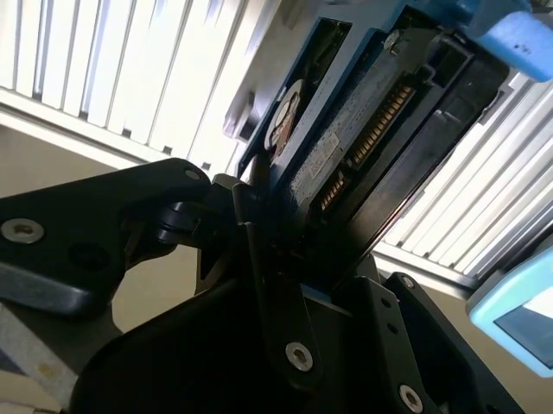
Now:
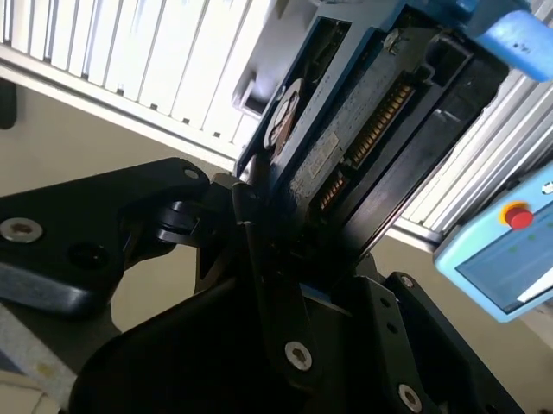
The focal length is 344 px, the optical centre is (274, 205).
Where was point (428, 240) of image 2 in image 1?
[459, 285]
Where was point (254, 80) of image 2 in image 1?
[252, 102]
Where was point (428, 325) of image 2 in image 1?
on the gripper
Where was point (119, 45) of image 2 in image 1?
[80, 59]
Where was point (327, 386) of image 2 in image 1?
on the gripper
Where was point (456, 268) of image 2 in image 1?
[495, 321]
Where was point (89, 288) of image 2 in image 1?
on the gripper
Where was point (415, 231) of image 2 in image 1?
[444, 275]
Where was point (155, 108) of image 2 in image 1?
[129, 135]
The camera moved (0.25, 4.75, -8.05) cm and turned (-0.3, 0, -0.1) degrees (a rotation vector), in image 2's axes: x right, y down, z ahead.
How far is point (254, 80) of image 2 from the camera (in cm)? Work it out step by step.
Same point in image 1: (252, 102)
Lens distortion: small
Without the rotation = (252, 102) rotated by (0.3, 0, 0.1) degrees = (252, 100)
Disparity in y = 100 − 80 = 20 px
Pixels from centre = 100 − 205 = -105 px
Depth = (focal length × move down − pixels from centre × move ahead) ÷ disparity = (344 × 4.75 − (-105) × (-8.05)) ÷ 20 = (1634 − 845.25) ÷ 20 = 788.75 ÷ 20 = 39.4 cm
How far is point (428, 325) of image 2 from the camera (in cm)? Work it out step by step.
Same point in image 1: it moves with the camera, so can't triangulate
Estimated depth ≈ 10.5 cm
